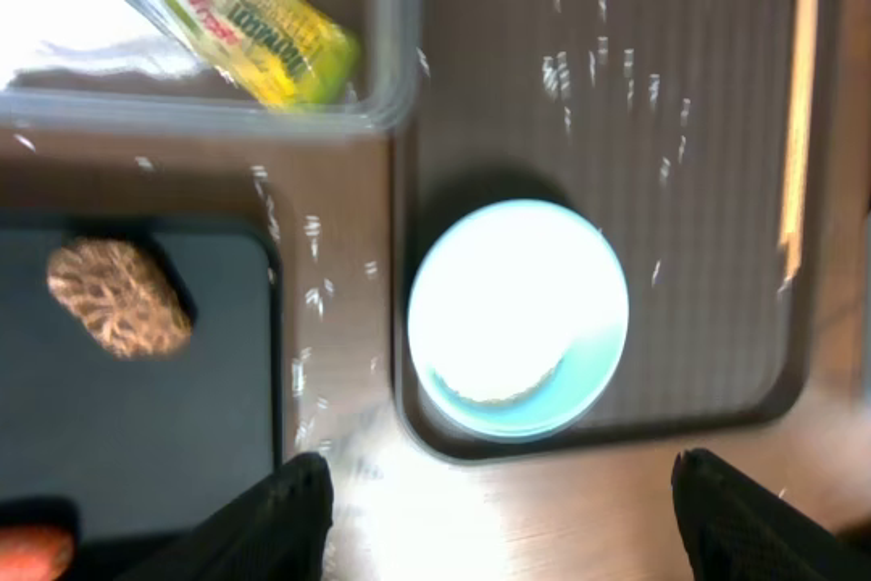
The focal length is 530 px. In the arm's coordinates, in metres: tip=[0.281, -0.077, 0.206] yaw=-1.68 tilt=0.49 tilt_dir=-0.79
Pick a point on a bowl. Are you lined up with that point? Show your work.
Bowl: pixel (516, 318)
Where the gripper would land: (381, 319)
Error right in the image ≈ 0.076 m
Error up in the image ≈ 0.000 m
Image right, in the arm's axes = (cos(yaw), sin(yaw)) = (cos(-1.68), sin(-1.68)) = (-0.109, -0.994)
Image up, in the arm's axes = (-sin(yaw), cos(yaw)) = (0.994, -0.109)
Move = error right × image right + error up × image up = 0.076 × (-0.109, -0.994) + 0.000 × (0.994, -0.109) = (-0.008, -0.076) m
Goal = tip + move = (0.281, -0.077) + (-0.008, -0.076) = (0.273, -0.153) m
Length of the move = √((-0.008)² + (-0.076)²) = 0.076 m
Lined up (within 0.02 m)? 0.076 ≥ 0.02, so no
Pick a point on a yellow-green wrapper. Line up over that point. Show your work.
Yellow-green wrapper: pixel (266, 49)
Where the gripper would land: (381, 319)
Error right in the image ≈ -0.055 m
Error up in the image ≈ 0.137 m
Image right, in the arm's axes = (cos(yaw), sin(yaw)) = (cos(-1.68), sin(-1.68)) = (-0.109, -0.994)
Image up, in the arm's axes = (-sin(yaw), cos(yaw)) = (0.994, -0.109)
Move = error right × image right + error up × image up = -0.055 × (-0.109, -0.994) + 0.137 × (0.994, -0.109) = (0.142, 0.040) m
Goal = tip + move = (0.281, -0.077) + (0.142, 0.040) = (0.423, -0.037) m
Length of the move = √(0.142² + 0.040²) = 0.148 m
Lined up already (within 0.02 m)? 0.148 ≥ 0.02, so no
